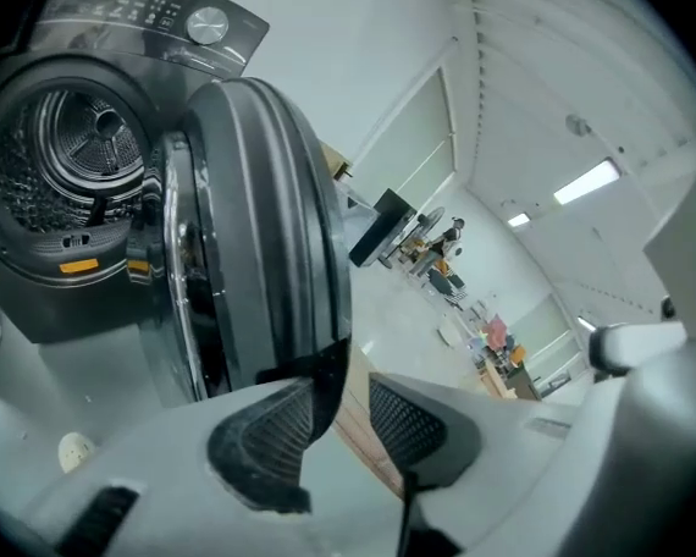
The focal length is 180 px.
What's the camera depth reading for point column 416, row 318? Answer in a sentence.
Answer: The range from the camera to point column 416, row 318 is 8.7 feet.
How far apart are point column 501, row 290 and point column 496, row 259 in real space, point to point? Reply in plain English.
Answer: Straight-line distance, point column 501, row 290 to point column 496, row 259: 2.7 feet.
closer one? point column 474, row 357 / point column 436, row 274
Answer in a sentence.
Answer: Point column 474, row 357 and point column 436, row 274 differ in depth, and the closer of them is point column 474, row 357.
